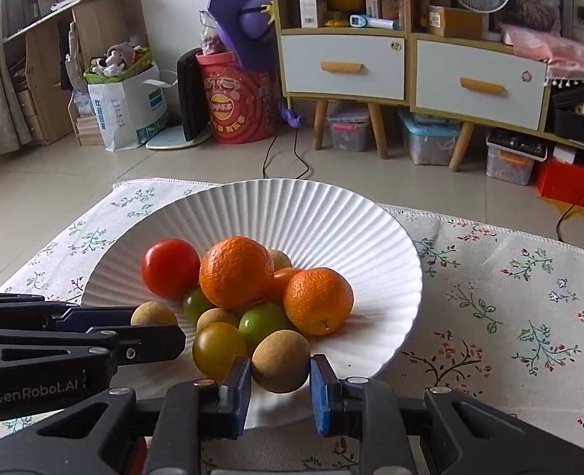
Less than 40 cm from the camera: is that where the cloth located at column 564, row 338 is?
yes
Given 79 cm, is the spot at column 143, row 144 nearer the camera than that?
no
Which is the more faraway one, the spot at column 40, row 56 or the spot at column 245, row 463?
spot at column 40, row 56
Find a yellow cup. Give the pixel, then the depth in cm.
yellow cup not visible
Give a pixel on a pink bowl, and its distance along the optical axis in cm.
can't see any pink bowl
